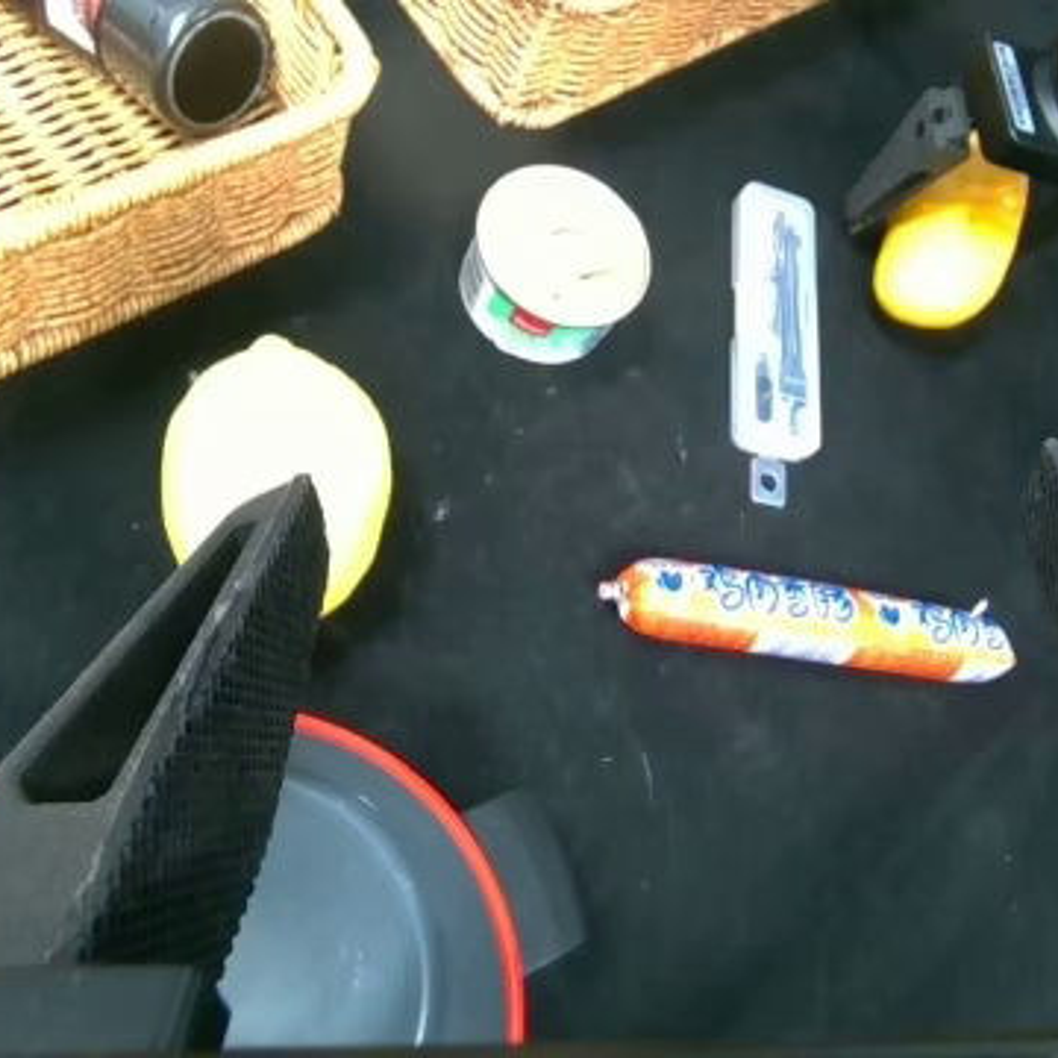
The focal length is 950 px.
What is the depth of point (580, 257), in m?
0.34
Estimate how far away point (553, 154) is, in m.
0.40
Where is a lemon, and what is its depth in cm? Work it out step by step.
Pixel: (274, 415)
Edges: (168, 426), (386, 507)
Apparent size = sqrt((386 - 168)**2 + (507 - 426)**2) = 233 px
Physical size ~ 6.3 cm
Depth = focal length * physical size / apparent size = 950 * 6.3 / 233 = 25.7 cm
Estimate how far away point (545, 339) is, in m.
0.35
